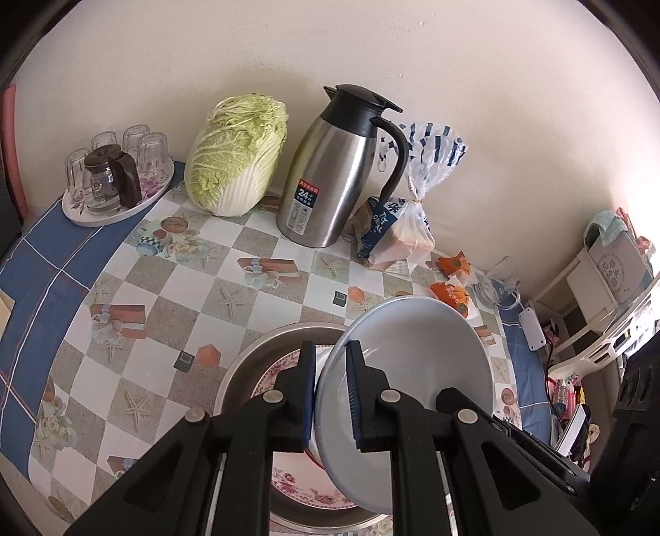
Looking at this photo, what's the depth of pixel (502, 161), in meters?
0.398 meters
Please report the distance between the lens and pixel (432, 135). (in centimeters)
31.0 centimeters
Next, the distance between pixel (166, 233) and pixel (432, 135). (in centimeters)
44.2 centimeters
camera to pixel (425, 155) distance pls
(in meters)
0.320 meters
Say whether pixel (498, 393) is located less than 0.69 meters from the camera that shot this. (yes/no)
yes
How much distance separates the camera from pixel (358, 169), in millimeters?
349 millimeters
